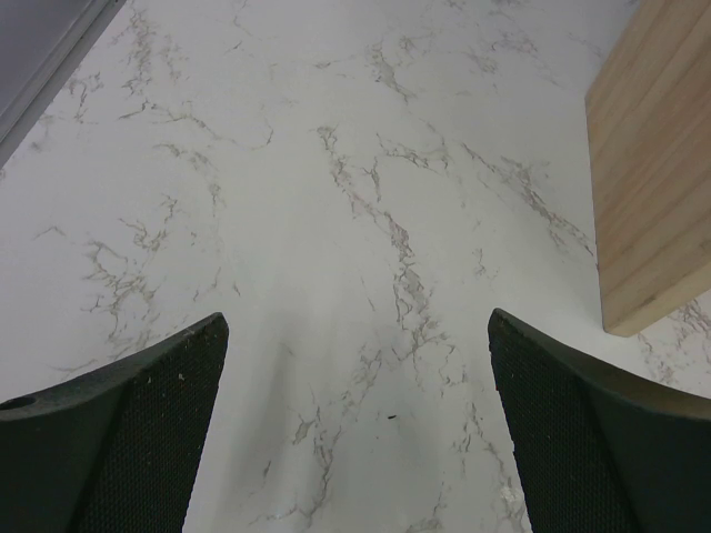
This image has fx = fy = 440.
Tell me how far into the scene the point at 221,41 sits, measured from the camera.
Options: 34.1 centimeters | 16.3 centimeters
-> 34.1 centimeters
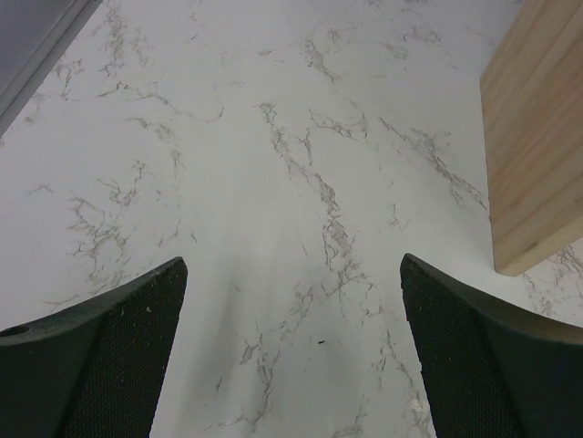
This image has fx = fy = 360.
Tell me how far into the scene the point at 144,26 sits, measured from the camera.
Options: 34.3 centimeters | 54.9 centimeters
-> 34.3 centimeters
